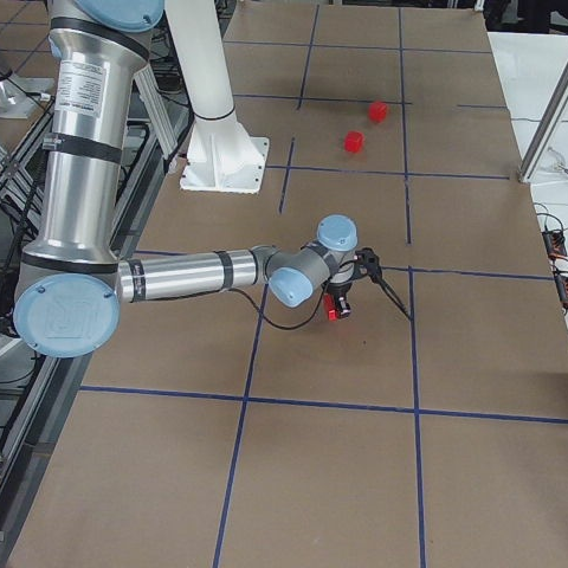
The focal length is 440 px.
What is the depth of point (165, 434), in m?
0.976
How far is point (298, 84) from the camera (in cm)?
177.3
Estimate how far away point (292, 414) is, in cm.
100.4
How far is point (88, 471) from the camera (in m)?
0.936
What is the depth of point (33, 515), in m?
0.885
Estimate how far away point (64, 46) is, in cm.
54.7
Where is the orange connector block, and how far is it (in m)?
(554, 238), 1.387 m
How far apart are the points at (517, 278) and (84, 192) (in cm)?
107.5
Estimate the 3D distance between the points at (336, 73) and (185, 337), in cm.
128.2
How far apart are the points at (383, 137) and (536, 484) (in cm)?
117.0
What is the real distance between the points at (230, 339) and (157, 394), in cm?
21.0
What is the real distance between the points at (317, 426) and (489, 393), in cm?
41.2
